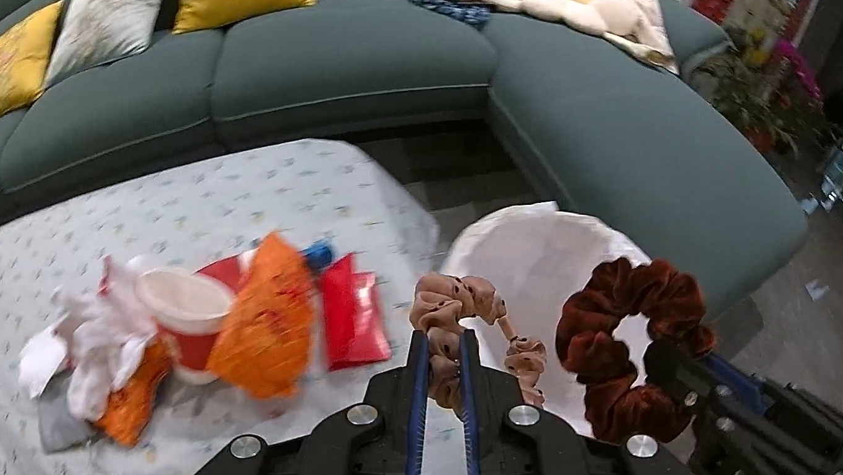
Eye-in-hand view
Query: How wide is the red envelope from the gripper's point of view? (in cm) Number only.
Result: 4.9
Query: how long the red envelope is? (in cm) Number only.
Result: 9.3
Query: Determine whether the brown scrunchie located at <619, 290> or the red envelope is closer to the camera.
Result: brown scrunchie
